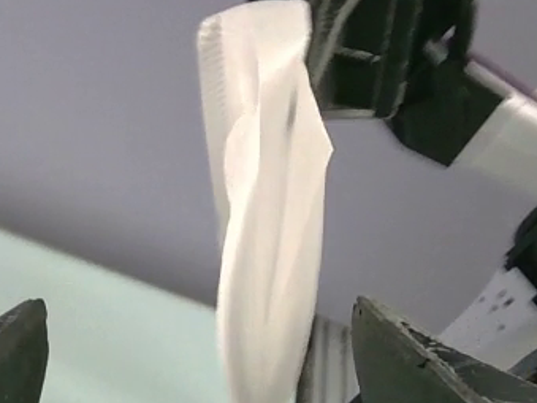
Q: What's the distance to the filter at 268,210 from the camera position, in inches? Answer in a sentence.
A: I'd say 5.0 in.
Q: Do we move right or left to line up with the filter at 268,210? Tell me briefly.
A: Right, as far as I can tell.
